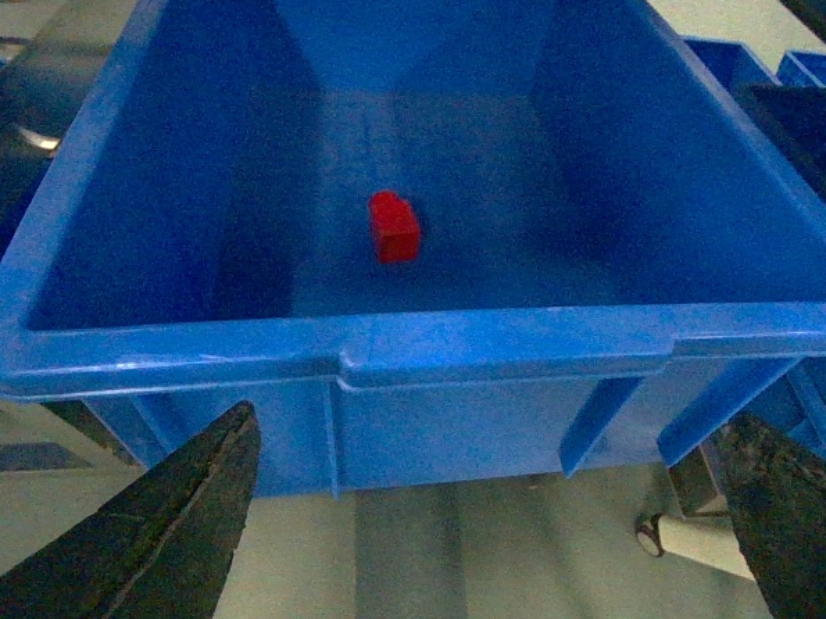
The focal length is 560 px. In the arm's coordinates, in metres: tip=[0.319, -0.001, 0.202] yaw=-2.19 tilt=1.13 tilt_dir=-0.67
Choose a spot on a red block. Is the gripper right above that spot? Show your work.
Red block: at (393, 219)
Spot straight below the gripper: (403, 593)
Offset right in the image ≈ -0.023 m
Offset up in the image ≈ 0.258 m
Image right, in the arm's axes = (cos(yaw), sin(yaw)) = (cos(-2.19), sin(-2.19)) = (-0.580, -0.814)
Image up, in the arm's axes = (-sin(yaw), cos(yaw)) = (0.814, -0.580)
Move = offset right * image right + offset up * image up = -0.023 * (-0.580, -0.814) + 0.258 * (0.814, -0.580) = (0.223, -0.131) m
Target = tip + move = (0.319, -0.001) + (0.223, -0.131) = (0.542, -0.132) m
Distance to move = sqrt(0.223^2 + (-0.131)^2) = 0.259 m
Lined up (within 0.02 m)? 0.259 >= 0.02, so no
